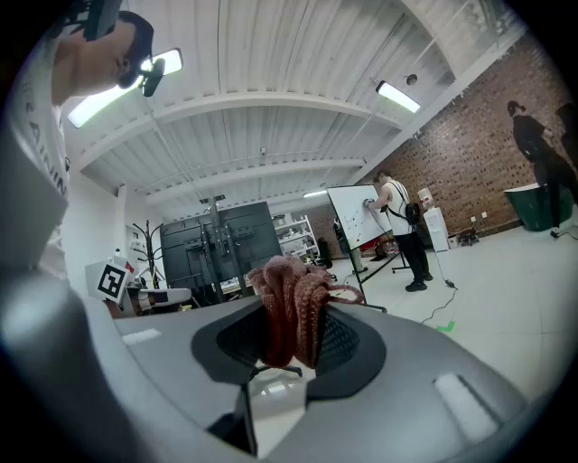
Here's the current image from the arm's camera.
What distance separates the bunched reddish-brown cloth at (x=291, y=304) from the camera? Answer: I'd say 9.4 cm.
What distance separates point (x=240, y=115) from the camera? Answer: I'd say 137.8 cm.
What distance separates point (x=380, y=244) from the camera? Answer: I'd say 297.9 cm.
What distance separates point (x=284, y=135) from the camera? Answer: I'd say 192.7 cm.
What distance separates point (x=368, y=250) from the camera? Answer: I'd say 322.3 cm.
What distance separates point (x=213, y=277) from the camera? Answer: I'd say 102.4 cm.
